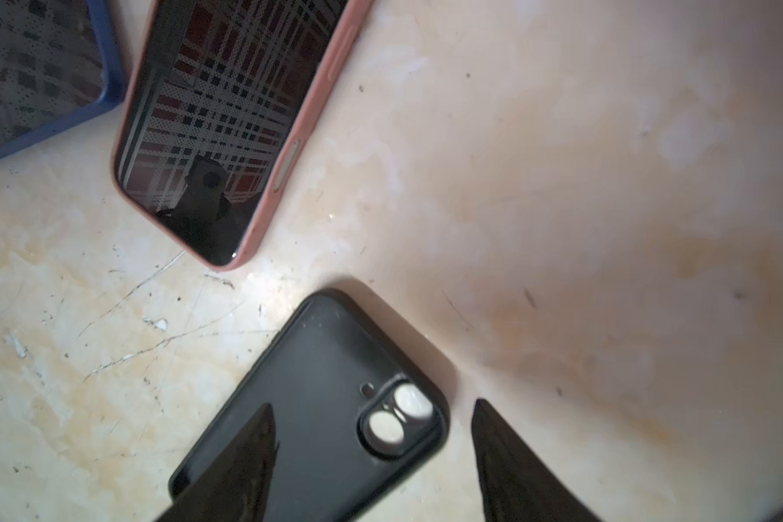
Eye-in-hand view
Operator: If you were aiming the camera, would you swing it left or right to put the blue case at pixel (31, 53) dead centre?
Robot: left
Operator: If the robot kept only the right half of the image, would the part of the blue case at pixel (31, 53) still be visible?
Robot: no
